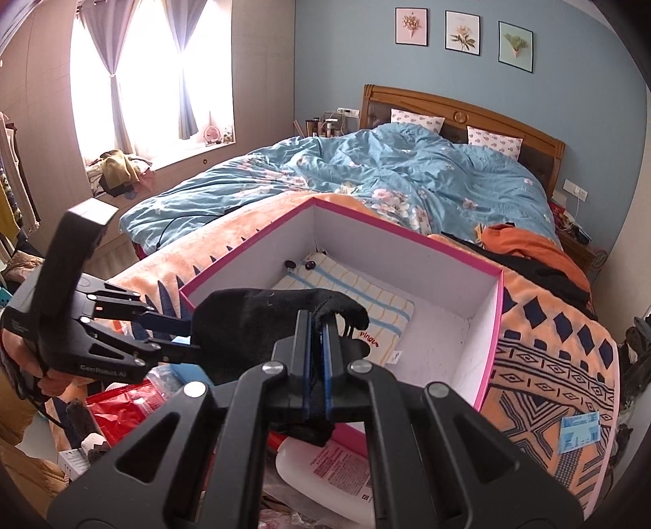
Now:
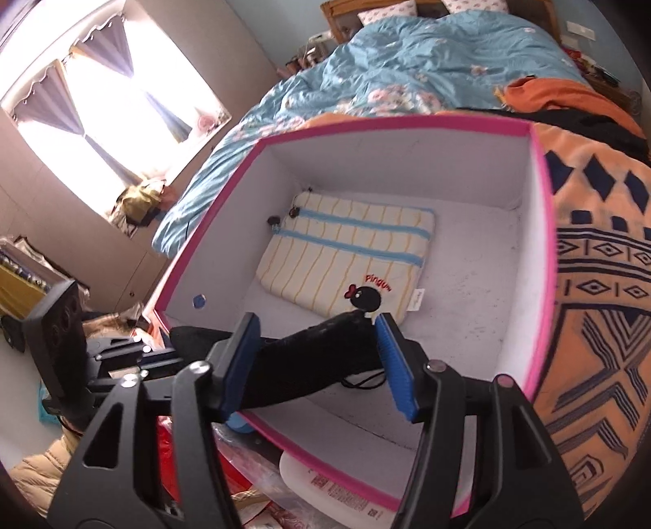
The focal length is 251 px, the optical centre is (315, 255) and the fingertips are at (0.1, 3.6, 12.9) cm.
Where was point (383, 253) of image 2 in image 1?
[376, 321]
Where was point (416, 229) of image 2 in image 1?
[402, 312]
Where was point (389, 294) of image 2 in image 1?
[376, 348]
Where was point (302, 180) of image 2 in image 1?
[319, 242]
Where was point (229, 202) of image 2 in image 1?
[271, 234]
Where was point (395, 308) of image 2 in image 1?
[379, 359]
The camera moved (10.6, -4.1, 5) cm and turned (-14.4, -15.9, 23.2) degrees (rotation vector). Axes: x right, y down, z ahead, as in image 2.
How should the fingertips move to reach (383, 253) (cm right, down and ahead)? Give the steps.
Match in image 1: (376, 321)
Lens distortion: small
Without the rotation = (376, 321) rotated by (14.4, 15.9, -23.2) degrees = (465, 215)
Shift in x = 465 - 383 = 82 px
Pixels from centre = 465 - 315 = 150 px
Depth = (focal length × move right - pixels from centre × move ahead) / shift = (251 × 10.6 - 150 × 5) / 82 = (2660.6 - 750) / 82 = 1910.6 / 82 = 23.3 cm
Right of the camera ≈ 6.5 cm
Down from the camera ≈ -0.2 cm
Offset = (right, down, depth) - fingertips = (6.5, -0.2, 23.3) - (0.1, 3.6, 12.9) = (6.4, -3.8, 10.4) cm
Between the fingers? no
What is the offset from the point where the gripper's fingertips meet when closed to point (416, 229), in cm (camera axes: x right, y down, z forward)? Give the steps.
Match in image 1: (402, 312)
Lens distortion: small
Without the rotation = (402, 312) rotated by (14.4, 15.9, -23.2) degrees = (493, 193)
Shift in x = 493 - 416 = 77 px
Pixels from centre = 493 - 315 = 178 px
Depth = (focal length × move right - pixels from centre × move ahead) / shift = (251 × 10.6 - 178 × 5) / 77 = (2660.6 - 890) / 77 = 1770.6 / 77 = 23.0 cm
Right of the camera ≈ 9.8 cm
Down from the camera ≈ -2.6 cm
Offset = (right, down, depth) - fingertips = (9.8, -2.6, 23.0) - (0.1, 3.6, 12.9) = (9.7, -6.2, 10.1) cm
Between the fingers? no
